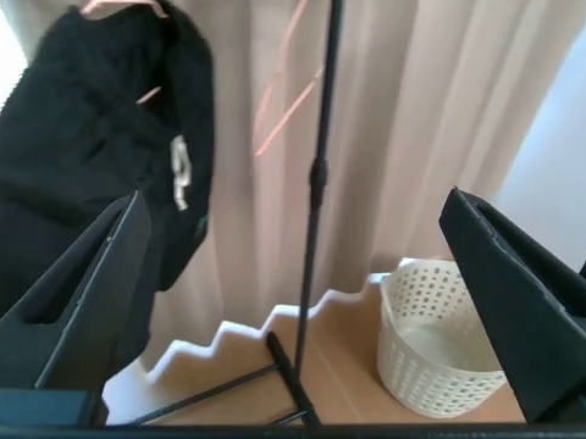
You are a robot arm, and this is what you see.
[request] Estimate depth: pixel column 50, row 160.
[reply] 38.3cm from the camera.
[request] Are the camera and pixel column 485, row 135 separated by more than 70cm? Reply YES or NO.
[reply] YES.
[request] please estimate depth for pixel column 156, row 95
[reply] 58.9cm.
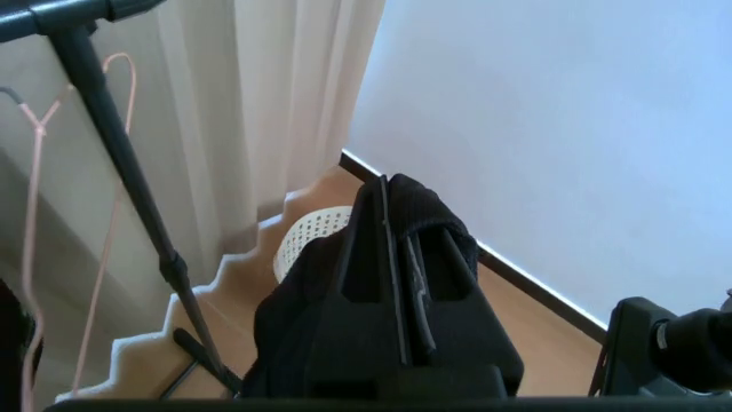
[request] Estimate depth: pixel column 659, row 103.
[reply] 94.1cm from the camera.
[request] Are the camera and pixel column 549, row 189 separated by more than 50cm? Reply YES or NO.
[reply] YES.
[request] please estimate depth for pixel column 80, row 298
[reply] 86.6cm.
